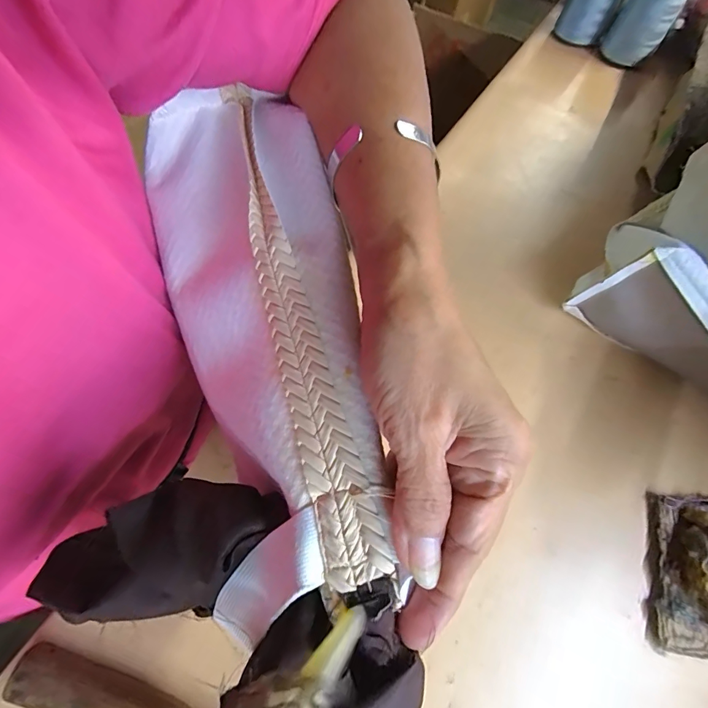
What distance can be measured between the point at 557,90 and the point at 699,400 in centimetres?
52.4

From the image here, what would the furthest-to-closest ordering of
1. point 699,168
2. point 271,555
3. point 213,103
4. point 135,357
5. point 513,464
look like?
point 699,168 → point 213,103 → point 135,357 → point 271,555 → point 513,464

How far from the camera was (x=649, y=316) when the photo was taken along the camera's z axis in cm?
36.7

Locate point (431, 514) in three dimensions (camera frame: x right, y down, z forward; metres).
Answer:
(0.026, 0.053, 0.128)

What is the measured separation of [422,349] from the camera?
12.9 cm

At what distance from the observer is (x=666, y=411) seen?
37.7 cm

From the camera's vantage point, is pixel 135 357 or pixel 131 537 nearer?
pixel 131 537

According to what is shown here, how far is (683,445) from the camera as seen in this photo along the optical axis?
1.201ft

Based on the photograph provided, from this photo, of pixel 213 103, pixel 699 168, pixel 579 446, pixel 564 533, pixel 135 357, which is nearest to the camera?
pixel 135 357

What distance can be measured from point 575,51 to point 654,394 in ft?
2.152

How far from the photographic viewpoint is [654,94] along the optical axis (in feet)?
2.080

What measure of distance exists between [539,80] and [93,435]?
30.99 inches

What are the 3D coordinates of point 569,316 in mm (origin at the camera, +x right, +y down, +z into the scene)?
(234, -40, 422)

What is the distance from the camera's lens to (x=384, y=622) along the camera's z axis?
13.0 centimetres

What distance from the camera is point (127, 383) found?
21.3 cm

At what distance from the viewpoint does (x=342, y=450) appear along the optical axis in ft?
0.488

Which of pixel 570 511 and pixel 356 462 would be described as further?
pixel 570 511

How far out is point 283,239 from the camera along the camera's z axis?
181 mm

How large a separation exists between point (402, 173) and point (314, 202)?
51 millimetres

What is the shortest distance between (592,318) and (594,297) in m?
0.026

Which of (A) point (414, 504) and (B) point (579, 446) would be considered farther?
(B) point (579, 446)

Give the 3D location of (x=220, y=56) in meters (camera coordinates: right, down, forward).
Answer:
(-0.065, -0.146, 0.190)

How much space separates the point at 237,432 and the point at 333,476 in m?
0.058
